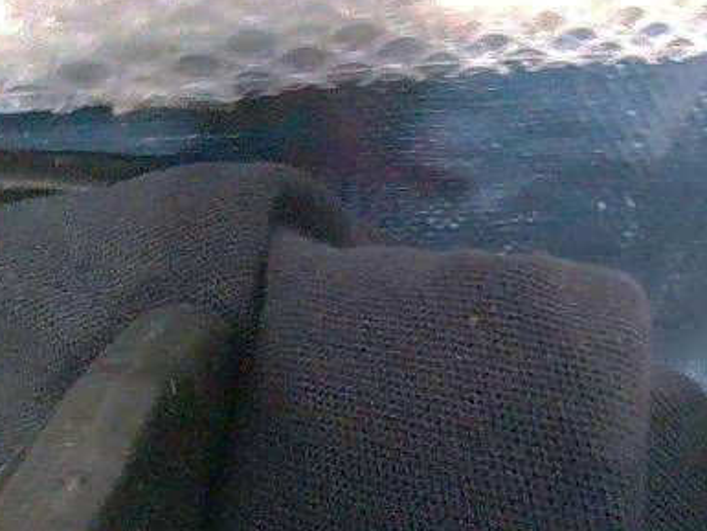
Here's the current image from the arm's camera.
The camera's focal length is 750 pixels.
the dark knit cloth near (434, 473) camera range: 7.5 centimetres
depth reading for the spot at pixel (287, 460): 8.4 centimetres
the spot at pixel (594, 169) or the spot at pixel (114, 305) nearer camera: The spot at pixel (114, 305)
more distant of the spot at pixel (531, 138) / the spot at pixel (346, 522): The spot at pixel (531, 138)
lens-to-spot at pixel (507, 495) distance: 7.2 centimetres
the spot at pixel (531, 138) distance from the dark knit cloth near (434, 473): 10.1 centimetres
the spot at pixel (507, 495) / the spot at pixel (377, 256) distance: 3.7 centimetres
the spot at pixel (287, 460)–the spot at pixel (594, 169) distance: 12.0 centimetres
